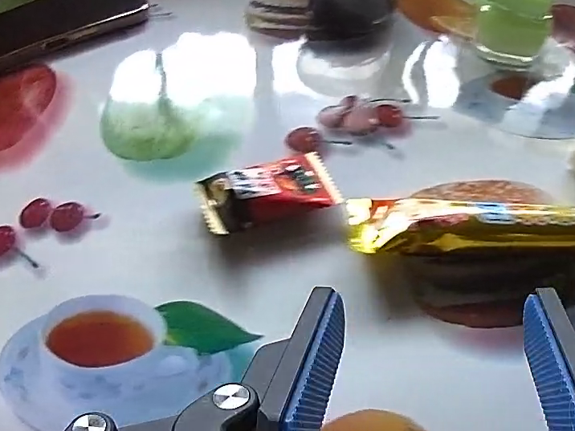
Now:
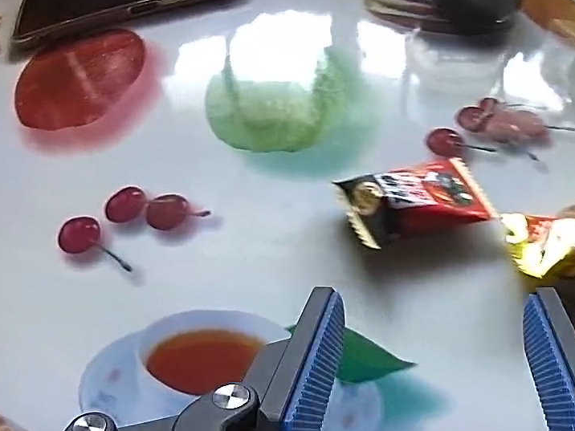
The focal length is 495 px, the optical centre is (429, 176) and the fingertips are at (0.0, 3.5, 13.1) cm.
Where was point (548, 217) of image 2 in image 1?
[394, 199]
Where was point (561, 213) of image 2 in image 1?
[410, 196]
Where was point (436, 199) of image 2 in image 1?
[283, 189]
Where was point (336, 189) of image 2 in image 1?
[198, 186]
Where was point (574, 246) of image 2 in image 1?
[408, 223]
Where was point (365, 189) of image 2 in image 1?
[219, 184]
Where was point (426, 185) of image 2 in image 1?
[275, 177]
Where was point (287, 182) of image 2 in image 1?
[162, 184]
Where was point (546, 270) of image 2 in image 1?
[379, 247]
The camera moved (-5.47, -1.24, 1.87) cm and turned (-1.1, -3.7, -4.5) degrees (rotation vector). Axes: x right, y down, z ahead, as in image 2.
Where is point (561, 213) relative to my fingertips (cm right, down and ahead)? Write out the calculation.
Match in image 1: (410, 196)
Lens distortion: small
With the camera's turn undone = (410, 196) rotated by (1.1, 3.7, 4.5) degrees = (441, 186)
Parallax in x = 441 − 561 = -120 px
Pixels from centre = 441 − 429 = 12 px
Depth = (focal length × move right − pixels from centre × move ahead) / parallax = (495 × (-5.47) − 12 × 1.87) / (-120) = (-2707.65 − 22.44) / (-120) = -2730.09 / (-120) = 22.8 cm
Right of the camera ≈ 6.3 cm
Down from the camera ≈ 1.8 cm
From the fingertips = (right, down, depth) − fingertips = (6.3, 1.8, 22.8) − (0.0, 3.5, 13.1) = (6.3, -1.7, 9.7) cm
If I closed now, would that point be between the fingertips? no
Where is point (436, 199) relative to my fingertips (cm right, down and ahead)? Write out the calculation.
Match in image 1: (283, 189)
Lens distortion: small
With the camera's turn undone = (283, 189) rotated by (1.1, 3.7, 4.5) degrees = (317, 169)
Parallax in x = 317 − 436 = -119 px
Pixels from centre = 317 − 429 = -112 px
Depth = (focal length × move right − pixels from centre × move ahead) / parallax = (495 × (-5.47) − (-112) × 1.87) / (-119) = (-2707.65 − (-209.44)) / (-119) = -2498.21 / (-119) = 21.0 cm
Right of the camera = (x − centre x) × depth / focal length = (436 − 429) × 21.0 / 495 = 0.3 cm
Down from the camera = (y − centre y) × depth / focal length = (199 − 176) × 21.0 / 495 = 1.0 cm
From the fingertips = (right, down, depth) − fingertips = (0.3, 1.0, 21.0) − (0.0, 3.5, 13.1) = (0.3, -2.5, 7.9) cm
If I closed now, would that point be between the fingertips? no
